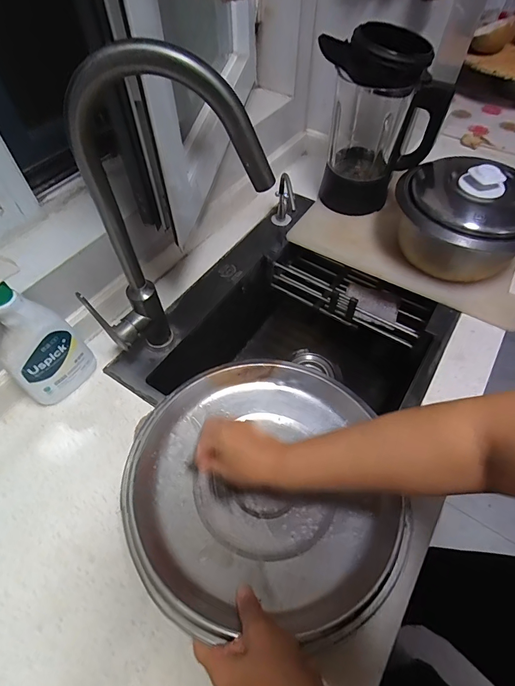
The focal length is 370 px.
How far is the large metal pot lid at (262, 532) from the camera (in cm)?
45.1
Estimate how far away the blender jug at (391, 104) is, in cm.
72.8
